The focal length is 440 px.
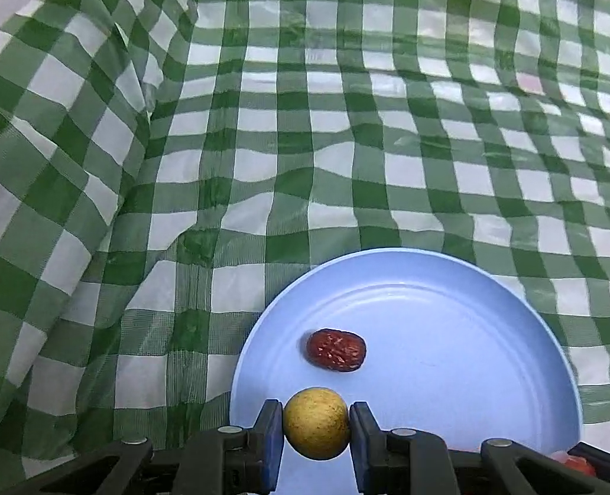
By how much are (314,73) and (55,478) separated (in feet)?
1.341

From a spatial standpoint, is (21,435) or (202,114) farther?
(202,114)

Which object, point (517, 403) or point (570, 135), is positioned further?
point (570, 135)

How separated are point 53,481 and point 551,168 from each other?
16.56 inches

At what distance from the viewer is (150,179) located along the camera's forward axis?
1.024 ft

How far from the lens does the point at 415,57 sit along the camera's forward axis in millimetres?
445

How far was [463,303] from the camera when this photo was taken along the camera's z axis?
25.8 cm

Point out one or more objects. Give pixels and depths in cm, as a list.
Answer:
- wrinkly dark-red date [336,350]: 22.8 cm
- round matte yellow fruit [316,422]: 12.5 cm

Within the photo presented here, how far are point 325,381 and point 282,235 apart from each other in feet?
0.335

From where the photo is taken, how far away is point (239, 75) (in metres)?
0.403

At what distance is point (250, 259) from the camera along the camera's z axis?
0.275 m

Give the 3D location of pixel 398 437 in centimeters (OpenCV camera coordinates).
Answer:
(2.3, 4.6, 9.8)

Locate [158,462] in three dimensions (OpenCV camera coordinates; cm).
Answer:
(-3.4, 4.8, 8.7)

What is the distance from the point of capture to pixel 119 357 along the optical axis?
22.7 centimetres

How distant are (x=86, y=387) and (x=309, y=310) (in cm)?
13.5

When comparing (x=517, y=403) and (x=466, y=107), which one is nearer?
(x=517, y=403)

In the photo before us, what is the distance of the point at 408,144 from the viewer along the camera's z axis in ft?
1.169

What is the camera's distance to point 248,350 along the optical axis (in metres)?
0.216
